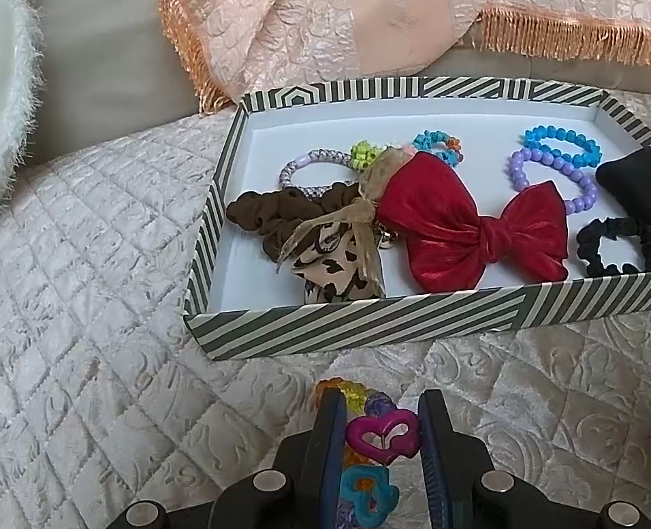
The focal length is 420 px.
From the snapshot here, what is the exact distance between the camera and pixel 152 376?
0.639 feet

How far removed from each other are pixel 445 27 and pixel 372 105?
12.8 cm

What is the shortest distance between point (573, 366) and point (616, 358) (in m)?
0.027

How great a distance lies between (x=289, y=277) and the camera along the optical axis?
0.744 ft

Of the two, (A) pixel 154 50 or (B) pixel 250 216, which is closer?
(B) pixel 250 216

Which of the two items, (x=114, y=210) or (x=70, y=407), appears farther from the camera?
(x=114, y=210)

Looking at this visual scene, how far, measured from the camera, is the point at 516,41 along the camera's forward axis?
37.3 cm

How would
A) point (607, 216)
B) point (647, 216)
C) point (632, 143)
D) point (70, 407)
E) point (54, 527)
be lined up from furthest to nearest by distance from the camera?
point (632, 143) > point (607, 216) > point (647, 216) > point (70, 407) > point (54, 527)

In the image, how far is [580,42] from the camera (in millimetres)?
364

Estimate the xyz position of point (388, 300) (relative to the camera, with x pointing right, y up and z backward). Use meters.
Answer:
(0.025, -0.014, -0.164)

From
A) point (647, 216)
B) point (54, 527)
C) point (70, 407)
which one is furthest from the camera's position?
point (647, 216)

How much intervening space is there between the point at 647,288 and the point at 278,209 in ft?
0.663

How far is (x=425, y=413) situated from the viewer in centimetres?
10.2

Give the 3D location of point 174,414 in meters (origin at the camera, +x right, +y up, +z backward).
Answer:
(-0.072, -0.068, -0.179)

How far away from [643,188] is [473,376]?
0.599 feet

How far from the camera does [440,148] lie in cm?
29.4

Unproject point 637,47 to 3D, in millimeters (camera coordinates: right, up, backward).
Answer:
(359, 277, -352)

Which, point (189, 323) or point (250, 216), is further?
point (250, 216)

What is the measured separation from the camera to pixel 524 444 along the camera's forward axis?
5.85 inches

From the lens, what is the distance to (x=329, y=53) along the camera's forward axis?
368mm

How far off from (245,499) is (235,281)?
0.165 metres

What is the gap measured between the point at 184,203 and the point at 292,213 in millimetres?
105

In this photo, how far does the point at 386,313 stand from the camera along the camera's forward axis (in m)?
0.170
